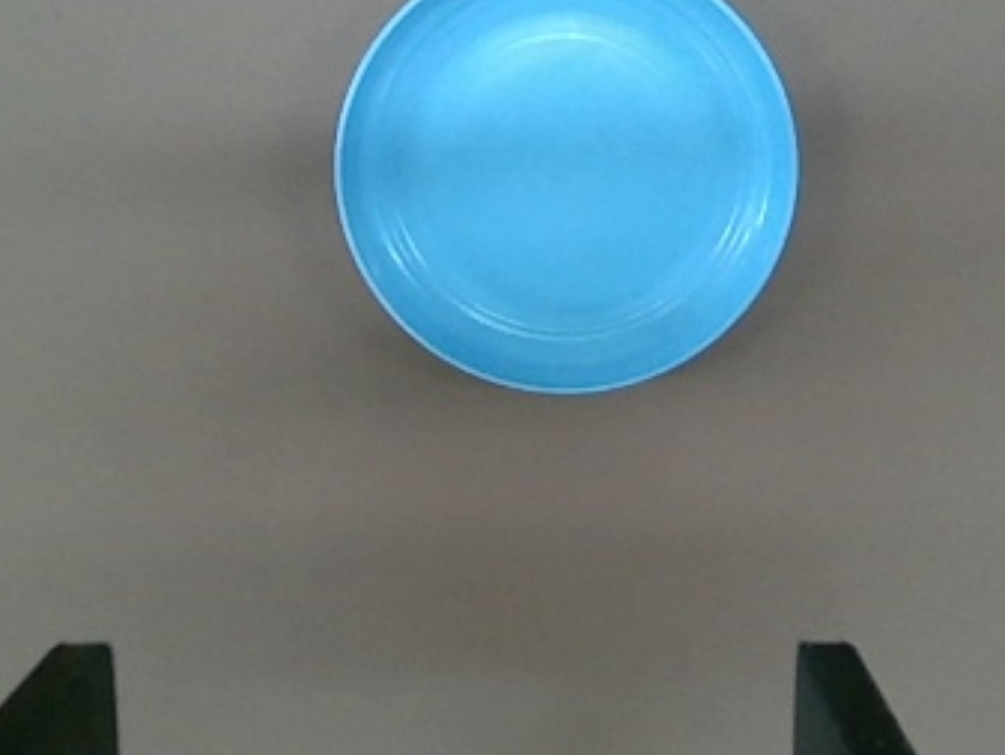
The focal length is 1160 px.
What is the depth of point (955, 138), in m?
0.512
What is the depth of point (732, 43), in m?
0.481
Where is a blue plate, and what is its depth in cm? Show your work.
Pixel: (571, 165)
Opposite edges: (338, 168), (797, 168)
Span in the image = 797 − 338 = 459 px
Actual span ≈ 19.6 cm
Depth = focal length × actual span / span in the image = 1160 × 19.6 / 459 = 49.5 cm
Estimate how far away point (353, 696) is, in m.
0.588
